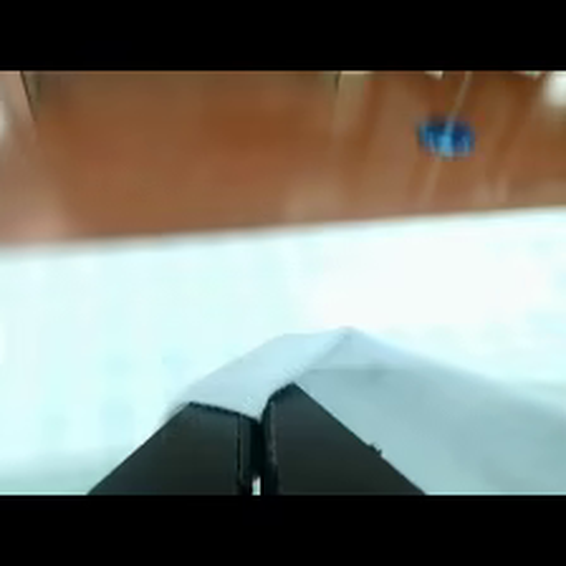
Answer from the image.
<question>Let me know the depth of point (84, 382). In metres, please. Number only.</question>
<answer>0.77</answer>
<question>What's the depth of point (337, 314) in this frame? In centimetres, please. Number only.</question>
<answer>87</answer>
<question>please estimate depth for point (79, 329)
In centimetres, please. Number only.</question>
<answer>83</answer>
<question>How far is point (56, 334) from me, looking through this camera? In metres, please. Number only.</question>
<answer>0.82</answer>
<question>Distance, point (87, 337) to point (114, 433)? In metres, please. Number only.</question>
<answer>0.16</answer>
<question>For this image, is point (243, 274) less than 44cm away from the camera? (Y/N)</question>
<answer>N.</answer>
